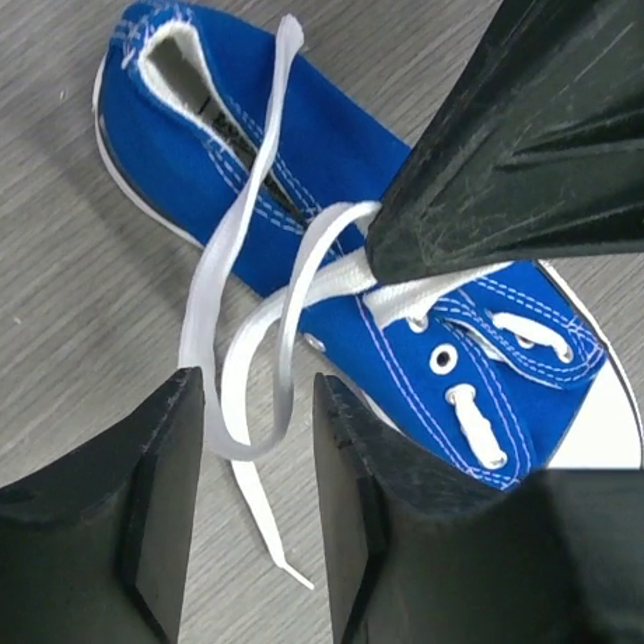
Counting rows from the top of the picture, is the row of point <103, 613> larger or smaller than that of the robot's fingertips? Larger.
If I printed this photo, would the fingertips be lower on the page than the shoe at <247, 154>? Yes.
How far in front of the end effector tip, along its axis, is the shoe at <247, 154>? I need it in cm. About 5.4 centimetres.
